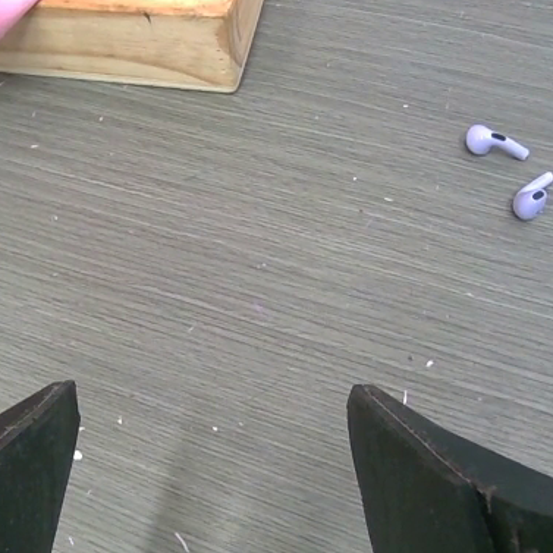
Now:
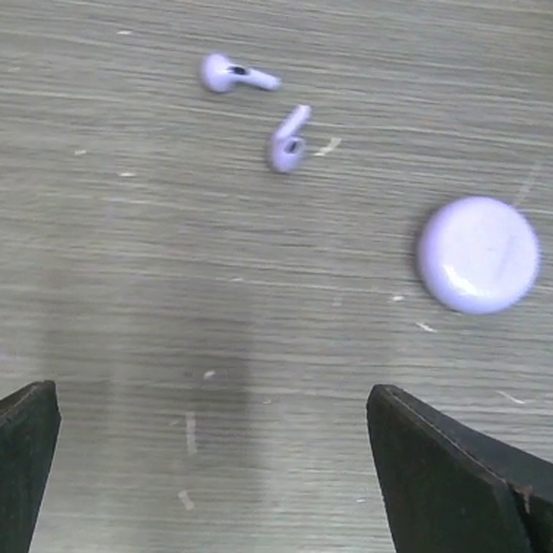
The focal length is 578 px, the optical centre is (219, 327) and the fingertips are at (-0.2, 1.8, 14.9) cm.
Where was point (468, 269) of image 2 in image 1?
out of view
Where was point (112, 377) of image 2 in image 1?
[344, 345]
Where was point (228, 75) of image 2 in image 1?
[487, 139]
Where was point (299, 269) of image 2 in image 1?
[527, 297]
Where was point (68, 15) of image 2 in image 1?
[365, 90]
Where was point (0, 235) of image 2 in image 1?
[280, 223]
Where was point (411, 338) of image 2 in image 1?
out of view
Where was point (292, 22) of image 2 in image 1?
[547, 116]
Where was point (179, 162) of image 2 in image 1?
[433, 198]
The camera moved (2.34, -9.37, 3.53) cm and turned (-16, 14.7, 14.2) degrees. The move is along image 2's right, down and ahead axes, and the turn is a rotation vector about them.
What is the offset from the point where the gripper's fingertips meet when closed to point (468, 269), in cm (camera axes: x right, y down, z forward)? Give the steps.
Same point in image 1: out of view, so can't triangulate
Estimated depth: about 23.1 cm
Right of the camera = (x - centre x) * depth / focal length = (468 - 219) * 23.1 / 578 = 10.0 cm
Down from the camera = (y - centre y) * depth / focal length = (269 - 327) * 23.1 / 578 = -2.3 cm
From the fingertips = (right, down, depth) - fingertips = (10.0, -2.3, 23.1) - (-0.2, 1.8, 14.9) = (10.2, -4.1, 8.2) cm
Between the fingers? no
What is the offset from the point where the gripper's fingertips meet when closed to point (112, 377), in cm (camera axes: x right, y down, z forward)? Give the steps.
Same point in image 1: (344, 345)
Lens distortion: small
Corrected for the turn = (344, 345) rotated by (16, -14.7, -14.2) degrees = (176, 169)
Disparity in y = 169 - 377 = -208 px
Pixels from centre = 169 - 327 = -158 px
Depth = (focal length * move down - pixels from centre * move ahead) / disparity = (578 * (-9.37) - (-158) * 3.53) / (-208) = (-5415.86 - (-557.74)) / (-208) = -4858.12 / (-208) = 23.4 cm
Right of the camera = (x - centre x) * depth / focal length = (112 - 219) * 23.4 / 578 = -4.3 cm
Down from the camera = (y - centre y) * depth / focal length = (377 - 327) * 23.4 / 578 = 2.0 cm
From the fingertips = (right, down, depth) - fingertips = (-4.3, 2.0, 23.4) - (-0.2, 1.8, 14.9) = (-4.1, 0.2, 8.5) cm
Between the fingers? no
